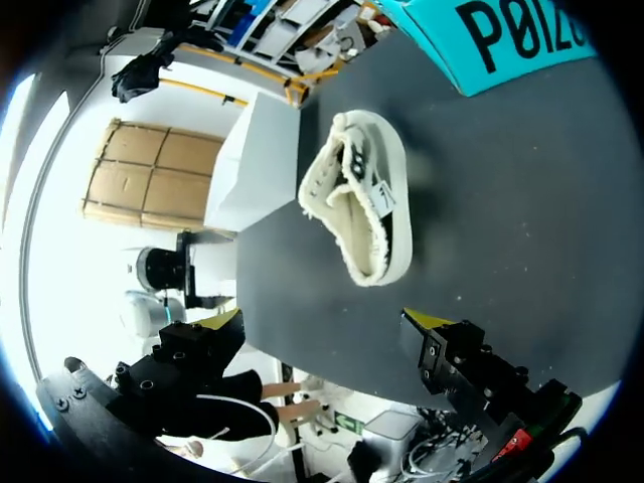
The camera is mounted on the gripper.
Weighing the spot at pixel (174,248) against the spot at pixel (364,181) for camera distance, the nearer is the spot at pixel (364,181).
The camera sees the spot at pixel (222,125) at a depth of 153 centimetres.
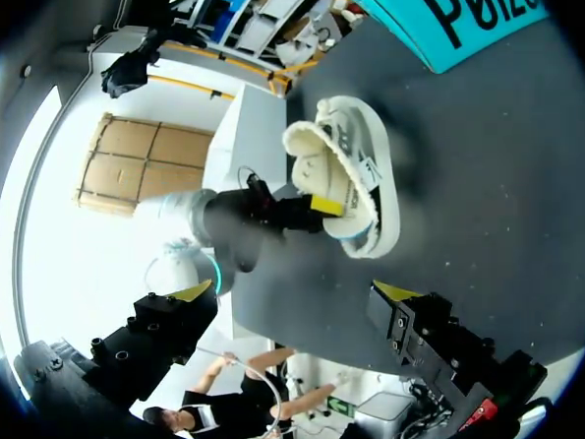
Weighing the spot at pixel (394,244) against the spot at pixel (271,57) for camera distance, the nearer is the spot at pixel (394,244).
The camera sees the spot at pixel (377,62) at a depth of 28 centimetres.
